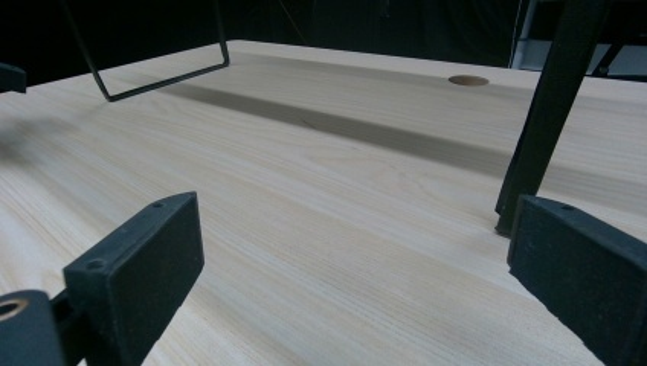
Q1. I need to know which is nearer the camera, the spot at pixel [489, 301] or the spot at pixel [420, 35].
A1. the spot at pixel [489, 301]

Q2. depth of the spot at pixel [481, 54]
Report lengths in centimetres. Round it. Spell it out.
A2. seventy-two centimetres

Q3. What depth does the camera see the spot at pixel [284, 255] at in centimetres? Round it. Spell it out.
A3. eight centimetres

